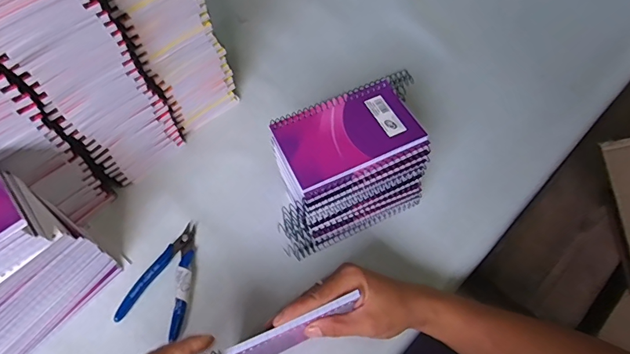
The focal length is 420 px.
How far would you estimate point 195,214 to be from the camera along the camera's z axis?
49.1cm

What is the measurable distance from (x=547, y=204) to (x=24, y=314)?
3.720 ft

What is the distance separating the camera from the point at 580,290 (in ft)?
3.533

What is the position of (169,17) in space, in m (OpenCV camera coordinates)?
(-0.151, -0.166, 0.433)

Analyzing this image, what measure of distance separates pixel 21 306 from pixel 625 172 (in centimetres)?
109.4

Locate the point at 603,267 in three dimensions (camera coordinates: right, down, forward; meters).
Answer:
(0.762, 0.239, 1.107)

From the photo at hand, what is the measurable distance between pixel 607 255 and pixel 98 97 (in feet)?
4.109

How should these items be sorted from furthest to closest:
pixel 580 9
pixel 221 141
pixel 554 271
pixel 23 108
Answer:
pixel 554 271 > pixel 580 9 > pixel 221 141 > pixel 23 108

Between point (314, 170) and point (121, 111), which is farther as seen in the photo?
point (121, 111)

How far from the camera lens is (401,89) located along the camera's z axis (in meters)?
0.464

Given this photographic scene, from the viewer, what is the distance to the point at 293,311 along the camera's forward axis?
347 millimetres

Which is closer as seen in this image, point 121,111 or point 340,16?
point 121,111

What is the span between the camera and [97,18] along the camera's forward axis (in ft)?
1.163

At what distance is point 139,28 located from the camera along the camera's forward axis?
41.7 cm

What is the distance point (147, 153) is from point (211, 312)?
210 mm

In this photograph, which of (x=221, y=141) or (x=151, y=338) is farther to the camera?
(x=221, y=141)

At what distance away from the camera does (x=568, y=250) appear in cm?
109.8

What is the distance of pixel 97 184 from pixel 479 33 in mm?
651

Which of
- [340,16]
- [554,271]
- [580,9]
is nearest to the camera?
[340,16]

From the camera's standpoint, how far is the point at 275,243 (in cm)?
46.3

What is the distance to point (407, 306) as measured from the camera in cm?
37.8

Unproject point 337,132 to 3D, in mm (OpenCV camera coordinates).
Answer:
(21, -43, 400)

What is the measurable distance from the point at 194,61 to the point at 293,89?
145mm
